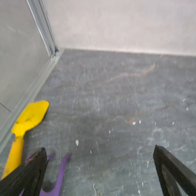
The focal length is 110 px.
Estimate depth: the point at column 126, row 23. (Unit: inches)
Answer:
14.5 inches.
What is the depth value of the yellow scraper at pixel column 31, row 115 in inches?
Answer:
9.9 inches.
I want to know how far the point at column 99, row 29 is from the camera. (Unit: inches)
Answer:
15.7 inches.
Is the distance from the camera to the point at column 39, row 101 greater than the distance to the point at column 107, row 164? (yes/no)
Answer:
Yes.
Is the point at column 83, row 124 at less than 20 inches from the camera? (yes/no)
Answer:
Yes.
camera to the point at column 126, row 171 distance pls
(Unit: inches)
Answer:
7.9 inches.
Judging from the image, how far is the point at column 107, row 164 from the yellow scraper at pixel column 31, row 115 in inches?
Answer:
7.5 inches.
